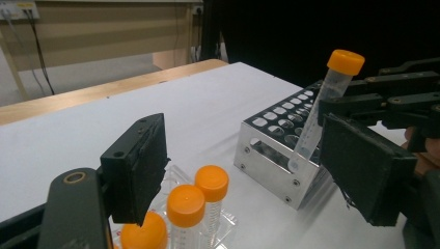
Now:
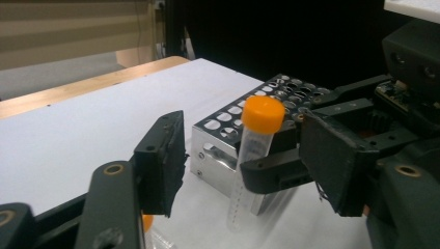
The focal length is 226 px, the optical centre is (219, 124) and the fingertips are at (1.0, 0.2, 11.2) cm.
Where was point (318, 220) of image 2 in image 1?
[356, 220]
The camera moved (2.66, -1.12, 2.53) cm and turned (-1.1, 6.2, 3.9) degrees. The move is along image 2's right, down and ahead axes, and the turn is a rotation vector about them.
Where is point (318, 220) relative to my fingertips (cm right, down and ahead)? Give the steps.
Same point in image 1: (356, 220)
Lens distortion: small
Without the rotation = (356, 220) rotated by (1.1, -6.2, -3.9) degrees = (329, 202)
Shift in y = 202 - 220 = -18 px
Pixels from centre = 202 - 124 = 78 px
Depth = (focal length * move down - pixels from centre * move ahead) / shift = (226 * (-1.12) - 78 * 2.53) / (-18) = (-253.12 - 197.34) / (-18) = -450.46 / (-18) = 25.0 cm
Right of the camera = (x - centre x) * depth / focal length = (318 - 219) * 25.0 / 226 = 11.0 cm
Down from the camera = (y - centre y) * depth / focal length = (220 - 124) * 25.0 / 226 = 10.6 cm
From the fingertips = (right, down, depth) - fingertips = (11.0, 10.6, 25.0) - (1.0, 0.2, 11.2) = (10.0, 10.4, 13.8) cm
Is that point where the fingertips would close? no
